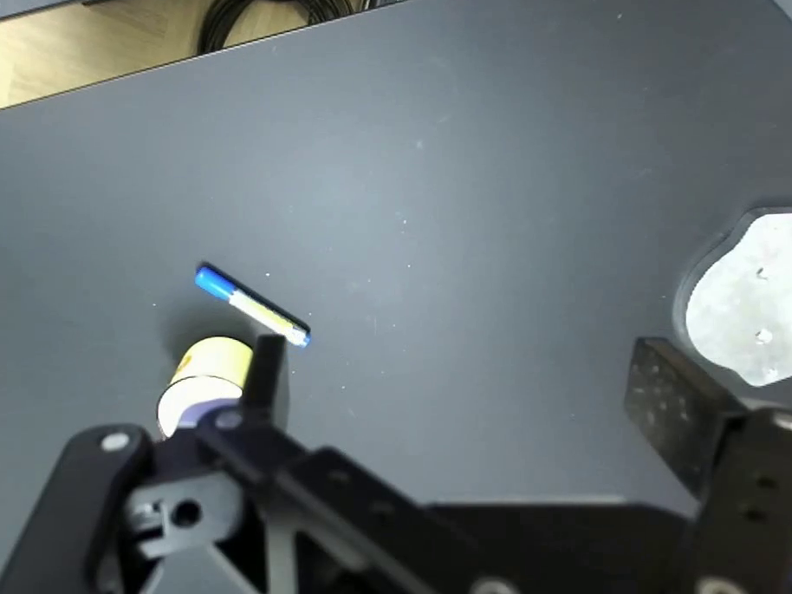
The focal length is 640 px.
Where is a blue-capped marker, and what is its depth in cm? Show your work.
Position in the image: (210, 280)
Opposite edges: (196, 272), (307, 343)
Size in pixels = √((307 - 196)² + (343 - 272)²) = 132 px
Physical size ≈ 13.3 cm
Distance from the camera = focal length · physical size / size in pixels = 640 · 13.3 / 132 = 64.5 cm
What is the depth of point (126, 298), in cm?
64.3
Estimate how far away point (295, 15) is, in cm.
130.2
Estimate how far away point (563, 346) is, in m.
0.671
